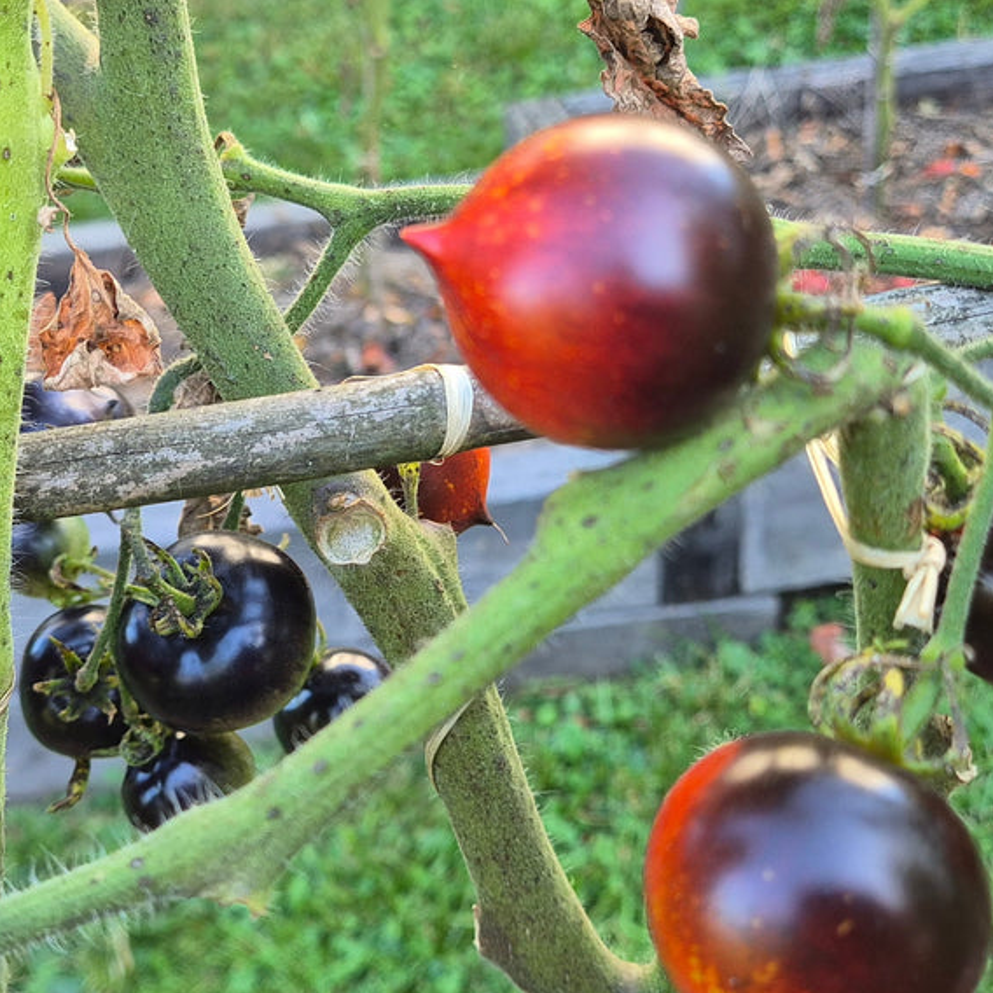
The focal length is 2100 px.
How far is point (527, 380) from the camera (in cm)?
25.3
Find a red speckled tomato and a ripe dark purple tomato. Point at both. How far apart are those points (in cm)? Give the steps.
Red speckled tomato: pixel (609, 280), depth: about 24.5 cm
Ripe dark purple tomato: pixel (813, 908), depth: about 25.6 cm
Difference across the image: about 8.0 cm
Depth difference = 25.6 - 24.5 = 1.1 cm
Distance = sqrt(difference across the image^2 + depth difference^2) = sqrt(8.0^2 + 1.1^2) = 8.1 cm
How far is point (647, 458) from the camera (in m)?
0.259
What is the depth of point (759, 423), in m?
0.254
